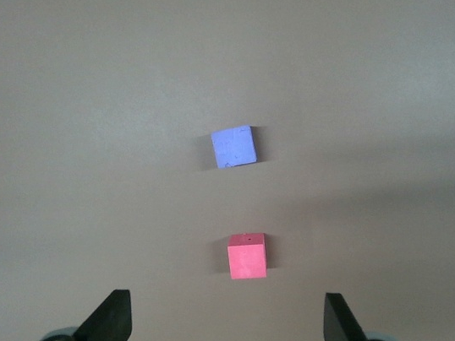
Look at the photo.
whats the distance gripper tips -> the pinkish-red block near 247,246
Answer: 385 millimeters
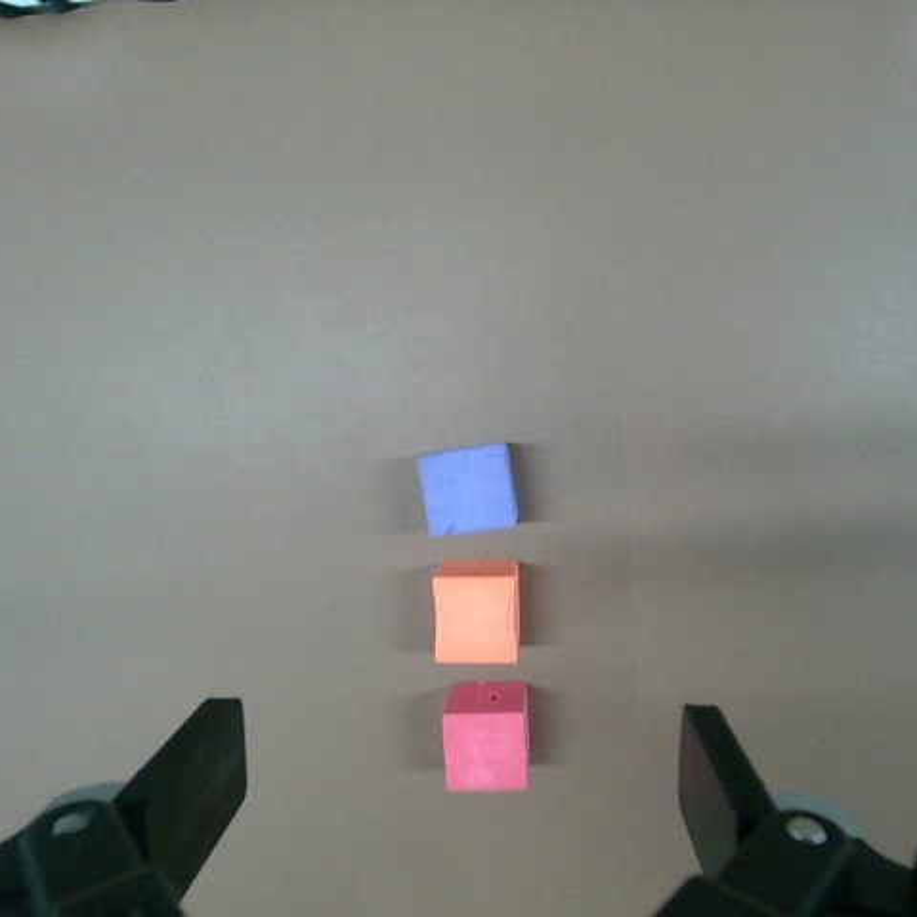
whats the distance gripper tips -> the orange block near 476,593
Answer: 372 millimeters
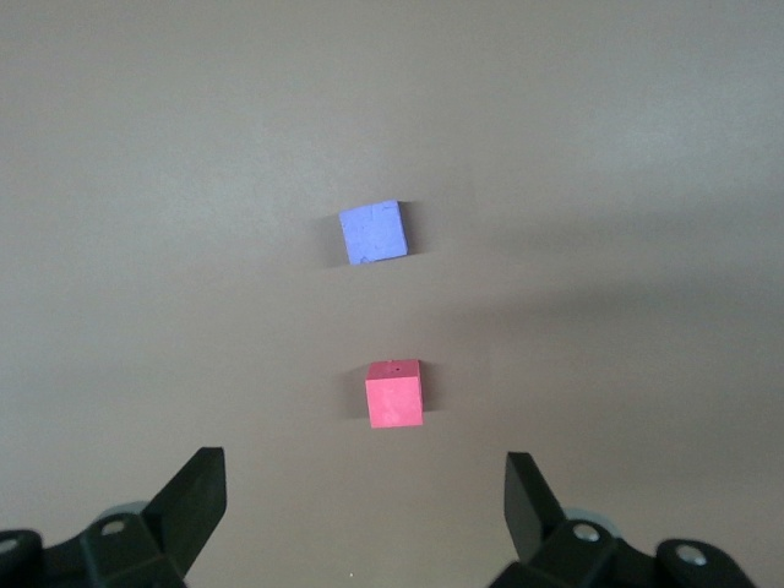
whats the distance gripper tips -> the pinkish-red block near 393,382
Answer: 374 millimeters
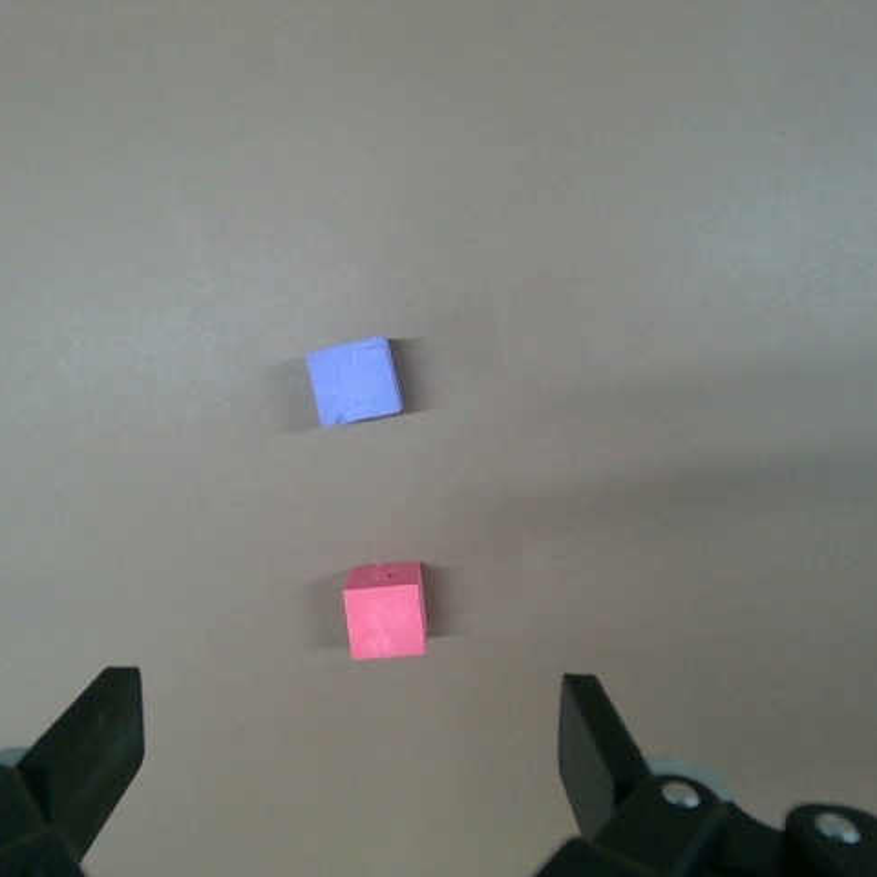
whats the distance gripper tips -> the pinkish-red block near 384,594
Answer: 404 millimeters
